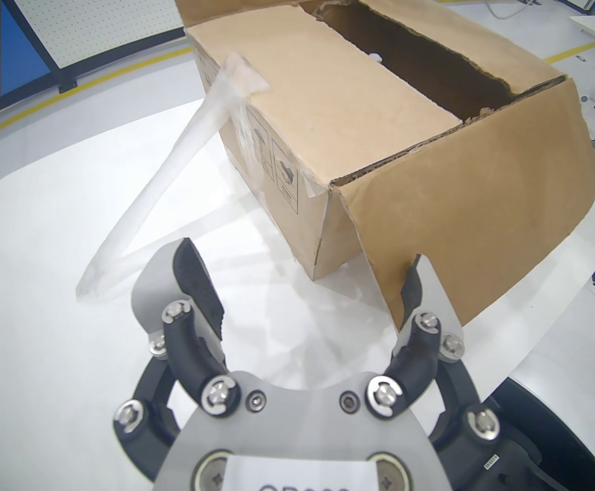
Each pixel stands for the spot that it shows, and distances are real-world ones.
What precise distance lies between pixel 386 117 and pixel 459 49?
0.138 metres

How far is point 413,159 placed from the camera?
12.2cm

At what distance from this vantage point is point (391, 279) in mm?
129

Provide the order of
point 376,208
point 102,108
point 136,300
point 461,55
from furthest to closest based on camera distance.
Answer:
point 102,108
point 461,55
point 376,208
point 136,300

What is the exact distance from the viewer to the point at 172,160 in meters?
0.182

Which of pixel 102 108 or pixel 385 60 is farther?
pixel 102 108

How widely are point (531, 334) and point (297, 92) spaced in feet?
1.155

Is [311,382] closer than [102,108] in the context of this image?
Yes

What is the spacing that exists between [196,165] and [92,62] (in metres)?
2.175

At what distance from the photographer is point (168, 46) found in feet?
5.558

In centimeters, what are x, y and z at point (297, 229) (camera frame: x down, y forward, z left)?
(-1.5, 20.3, 0.5)

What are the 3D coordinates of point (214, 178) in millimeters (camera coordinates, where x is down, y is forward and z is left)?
(-99, 324, 129)

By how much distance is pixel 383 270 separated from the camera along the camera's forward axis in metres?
0.127

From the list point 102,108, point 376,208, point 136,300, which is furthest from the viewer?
point 102,108

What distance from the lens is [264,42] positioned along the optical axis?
182mm

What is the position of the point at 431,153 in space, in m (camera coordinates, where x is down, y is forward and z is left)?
(-0.053, 0.125, -0.074)

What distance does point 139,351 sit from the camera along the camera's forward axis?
0.223 metres

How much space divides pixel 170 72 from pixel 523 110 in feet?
7.022

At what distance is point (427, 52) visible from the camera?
0.694ft

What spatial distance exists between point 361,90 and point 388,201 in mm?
94

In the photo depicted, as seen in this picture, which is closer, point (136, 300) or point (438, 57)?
point (136, 300)

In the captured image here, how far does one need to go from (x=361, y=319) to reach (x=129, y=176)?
0.381 meters

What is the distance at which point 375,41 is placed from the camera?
256 millimetres
